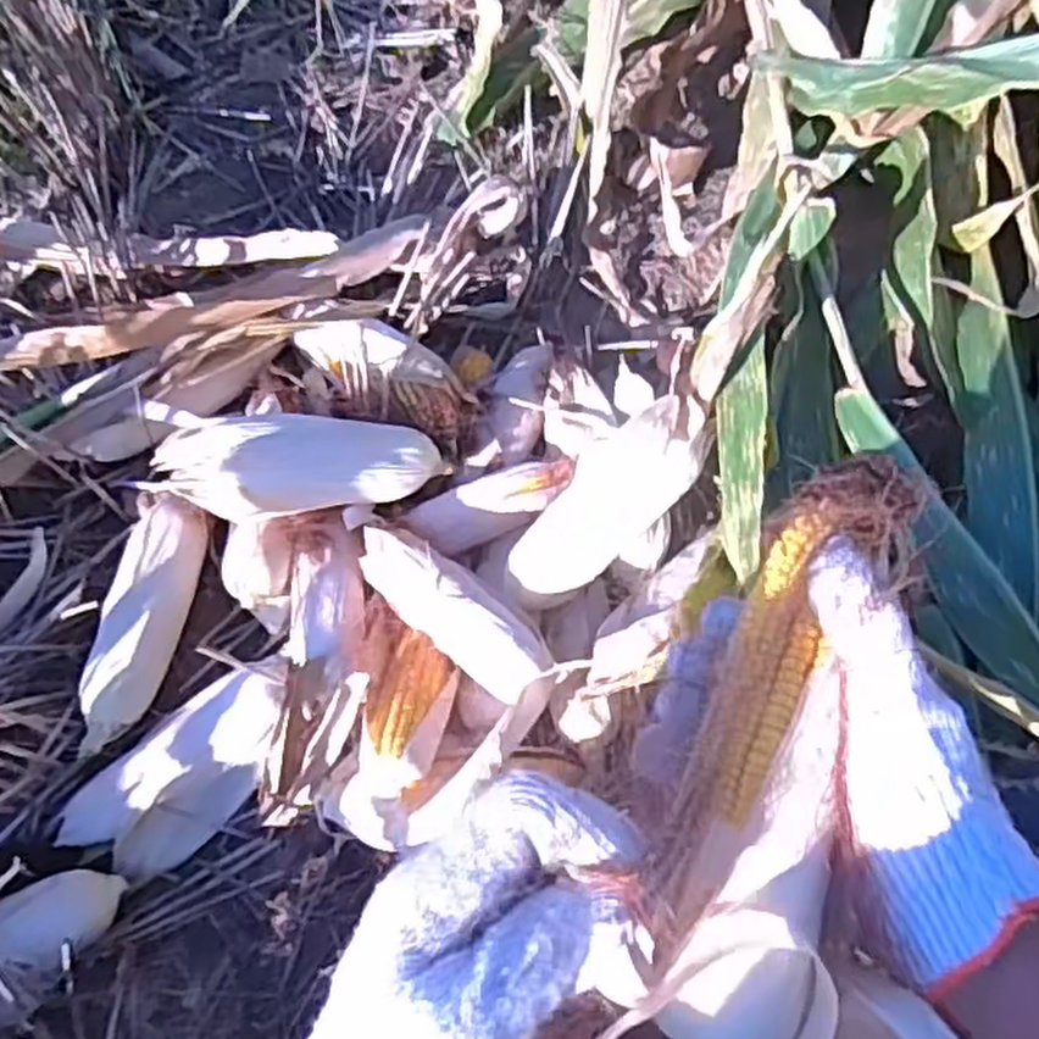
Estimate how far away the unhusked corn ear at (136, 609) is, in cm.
76.3
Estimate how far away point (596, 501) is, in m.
0.777
